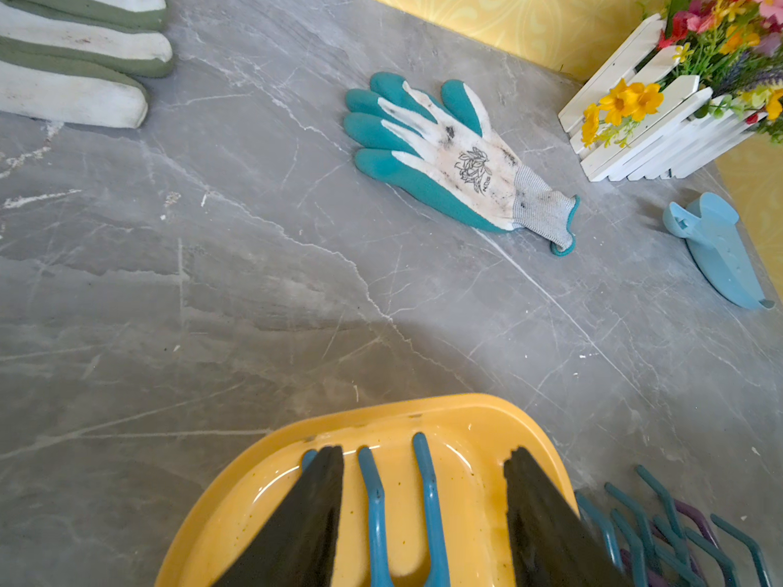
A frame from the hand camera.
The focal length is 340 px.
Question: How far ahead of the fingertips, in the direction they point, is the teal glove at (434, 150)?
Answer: 23.0 centimeters

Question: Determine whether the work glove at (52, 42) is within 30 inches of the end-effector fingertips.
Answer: Yes

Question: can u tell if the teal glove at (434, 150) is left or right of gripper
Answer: Right

